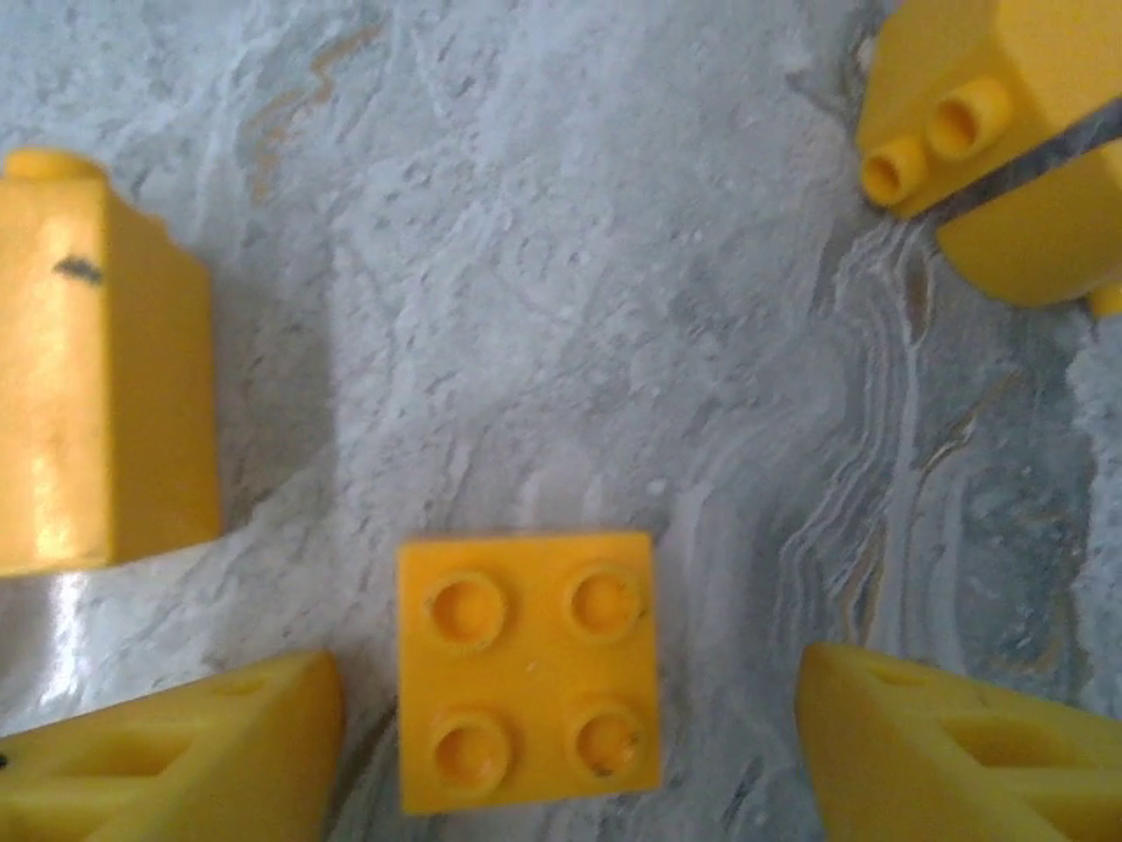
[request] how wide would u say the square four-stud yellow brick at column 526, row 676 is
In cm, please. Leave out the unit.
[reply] 3.1
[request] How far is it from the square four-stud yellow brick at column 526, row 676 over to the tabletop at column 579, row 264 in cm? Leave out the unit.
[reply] 6.1
